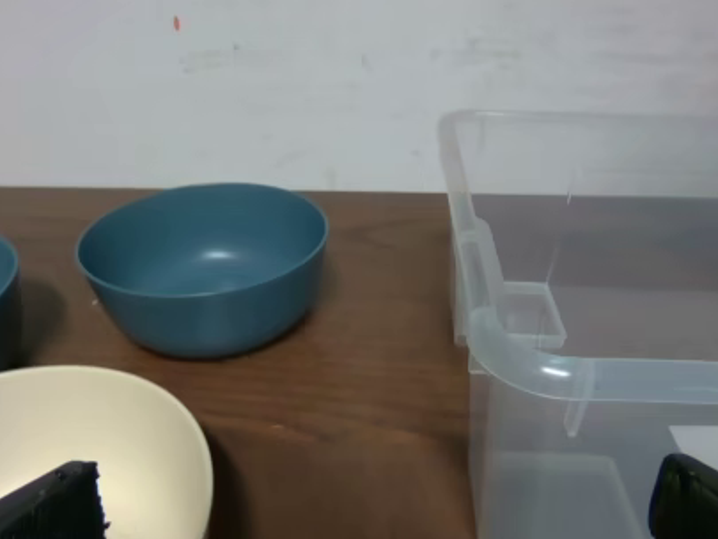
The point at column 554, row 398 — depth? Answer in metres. 0.166 m
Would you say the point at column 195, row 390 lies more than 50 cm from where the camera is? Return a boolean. False
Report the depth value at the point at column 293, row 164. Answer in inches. 23.8 in
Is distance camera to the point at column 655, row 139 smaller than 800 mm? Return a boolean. True
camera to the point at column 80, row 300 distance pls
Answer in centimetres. 43.6 cm
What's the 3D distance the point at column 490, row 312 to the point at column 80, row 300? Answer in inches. 14.0 in
